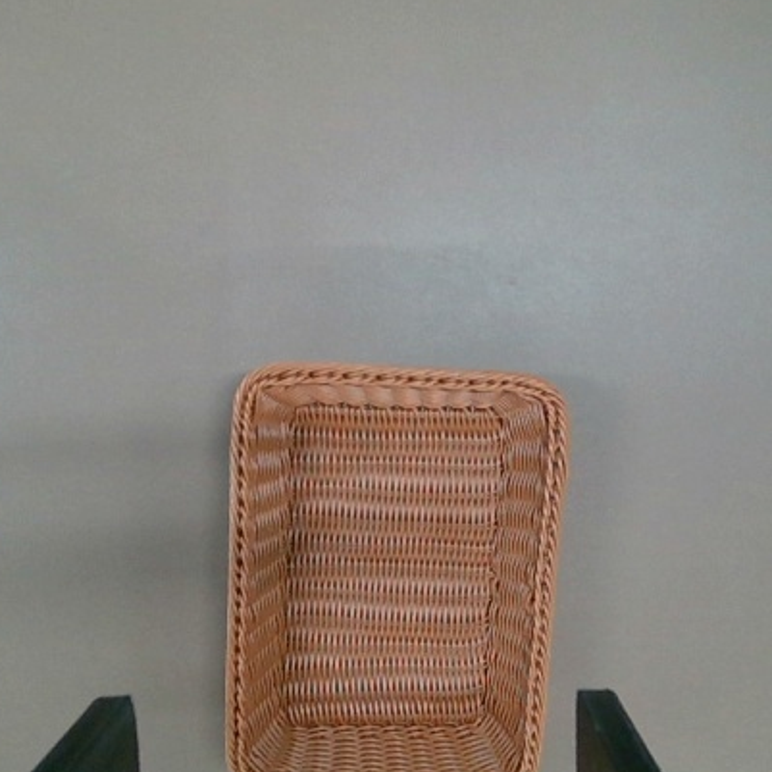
- tool tip to the basket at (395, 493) along axis: 437 mm.
- the basket left/right from fingers: 6 mm to the right.
